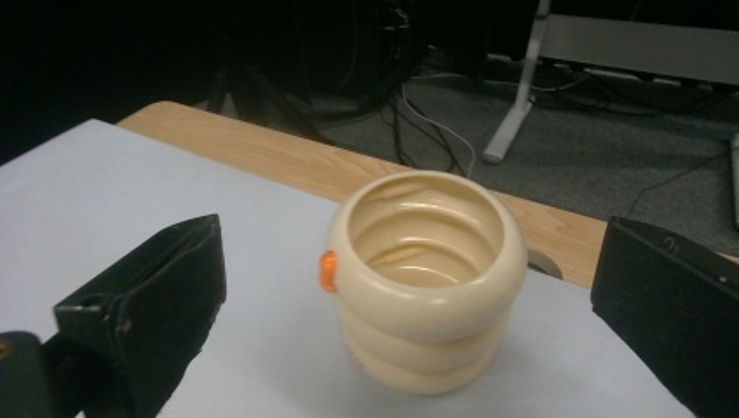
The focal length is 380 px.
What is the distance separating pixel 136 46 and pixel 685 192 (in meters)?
1.775

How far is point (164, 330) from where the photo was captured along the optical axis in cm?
6.5

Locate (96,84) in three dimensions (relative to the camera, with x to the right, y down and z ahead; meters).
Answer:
(-0.739, -0.337, 1.020)

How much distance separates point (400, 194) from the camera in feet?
0.746

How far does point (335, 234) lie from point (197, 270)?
0.117 m

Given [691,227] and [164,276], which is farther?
[691,227]

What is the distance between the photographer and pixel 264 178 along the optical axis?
383mm

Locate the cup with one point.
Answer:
(427, 279)

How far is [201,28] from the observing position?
4.364 feet

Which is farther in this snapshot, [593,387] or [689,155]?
[689,155]

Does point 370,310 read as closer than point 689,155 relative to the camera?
Yes

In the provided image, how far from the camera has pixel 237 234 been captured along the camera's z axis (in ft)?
1.080

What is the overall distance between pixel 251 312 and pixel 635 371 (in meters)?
0.251

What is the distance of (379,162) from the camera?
42.4 cm

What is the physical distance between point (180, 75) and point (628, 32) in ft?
4.960

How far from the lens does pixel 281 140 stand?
18.38 inches

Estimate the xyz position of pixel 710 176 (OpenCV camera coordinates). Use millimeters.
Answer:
(1146, -107, 1264)

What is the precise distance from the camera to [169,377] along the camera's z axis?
6.7 centimetres
